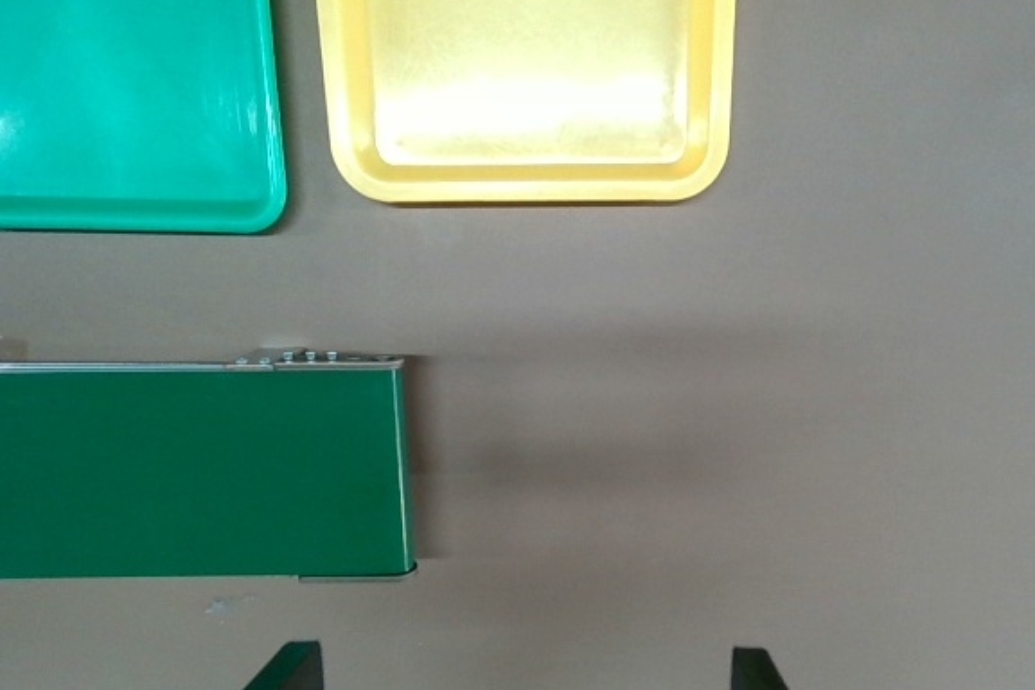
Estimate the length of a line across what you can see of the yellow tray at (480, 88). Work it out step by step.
True size ≈ 26.4 cm
Edges: (326, 89), (730, 89)
Size in pixels = 730 − 326 = 404 px
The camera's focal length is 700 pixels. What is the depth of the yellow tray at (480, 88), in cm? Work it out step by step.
Depth = focal length × true size / size in pixels = 700 × 26.4 / 404 = 45.7 cm
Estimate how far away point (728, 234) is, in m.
0.508
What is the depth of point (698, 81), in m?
0.472
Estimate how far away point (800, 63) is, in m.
0.478
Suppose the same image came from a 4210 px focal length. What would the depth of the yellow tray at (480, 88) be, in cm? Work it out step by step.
Depth = focal length × true size / size in pixels = 4210 × 26.4 / 404 = 275.1 cm
